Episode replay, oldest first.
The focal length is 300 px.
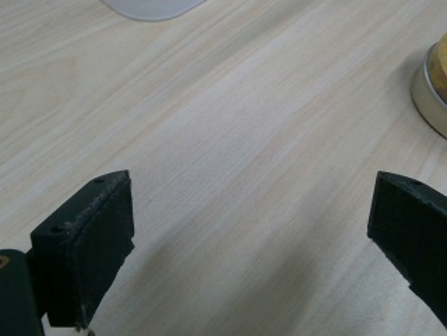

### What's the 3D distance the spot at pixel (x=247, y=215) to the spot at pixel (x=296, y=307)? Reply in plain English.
The distance is about 3.9 centimetres.

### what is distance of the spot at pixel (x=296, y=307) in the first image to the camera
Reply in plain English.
About 11.3 centimetres from the camera.

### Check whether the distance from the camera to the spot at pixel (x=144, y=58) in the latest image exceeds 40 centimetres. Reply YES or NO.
NO

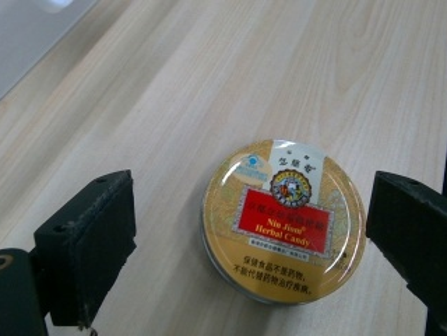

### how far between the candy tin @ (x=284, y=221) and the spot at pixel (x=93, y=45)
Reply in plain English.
Somewhere around 15.4 centimetres.

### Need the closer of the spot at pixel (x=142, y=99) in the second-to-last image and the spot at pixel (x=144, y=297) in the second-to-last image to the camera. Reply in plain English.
It looks like the spot at pixel (x=144, y=297) in the second-to-last image is nearer.

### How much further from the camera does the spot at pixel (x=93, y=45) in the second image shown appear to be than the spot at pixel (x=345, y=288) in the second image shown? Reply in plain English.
The spot at pixel (x=93, y=45) in the second image shown is farther by 4.4 centimetres.

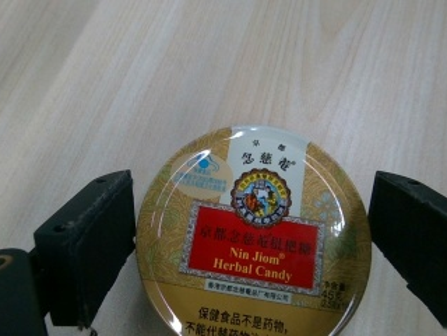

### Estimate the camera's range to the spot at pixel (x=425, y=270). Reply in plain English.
I'd estimate 7.1 centimetres.

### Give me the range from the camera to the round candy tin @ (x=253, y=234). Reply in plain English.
Close to 8.9 centimetres.

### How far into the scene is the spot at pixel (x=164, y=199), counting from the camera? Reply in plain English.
Roughly 9.1 centimetres.

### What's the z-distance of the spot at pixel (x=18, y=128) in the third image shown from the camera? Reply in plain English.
Approximately 12.0 centimetres.

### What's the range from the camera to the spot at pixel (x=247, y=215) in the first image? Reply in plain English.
I'd estimate 12.8 centimetres.

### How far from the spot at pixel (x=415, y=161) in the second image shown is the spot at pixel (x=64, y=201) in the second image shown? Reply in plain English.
18.7 centimetres or so.

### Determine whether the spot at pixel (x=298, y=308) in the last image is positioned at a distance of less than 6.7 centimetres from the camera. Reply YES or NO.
NO

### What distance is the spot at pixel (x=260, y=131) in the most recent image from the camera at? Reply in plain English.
It's about 9.7 centimetres away.

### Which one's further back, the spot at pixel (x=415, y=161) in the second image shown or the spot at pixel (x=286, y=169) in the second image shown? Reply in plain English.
Looks like the spot at pixel (x=415, y=161) in the second image shown.

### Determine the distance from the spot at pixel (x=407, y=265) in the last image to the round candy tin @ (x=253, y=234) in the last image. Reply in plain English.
They're about 4.0 centimetres apart.

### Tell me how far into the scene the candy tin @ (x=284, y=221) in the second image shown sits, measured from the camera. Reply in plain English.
12.5 centimetres, roughly.

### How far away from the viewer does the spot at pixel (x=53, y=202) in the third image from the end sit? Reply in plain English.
Roughly 12.6 centimetres from the viewpoint.

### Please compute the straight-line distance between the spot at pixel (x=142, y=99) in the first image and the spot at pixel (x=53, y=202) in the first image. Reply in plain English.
About 6.3 centimetres, straight-line.

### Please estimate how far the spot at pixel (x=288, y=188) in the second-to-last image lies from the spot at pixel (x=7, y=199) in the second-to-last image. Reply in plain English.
About 13.0 centimetres, straight-line.

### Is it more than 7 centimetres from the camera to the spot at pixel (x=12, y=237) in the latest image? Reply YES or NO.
YES

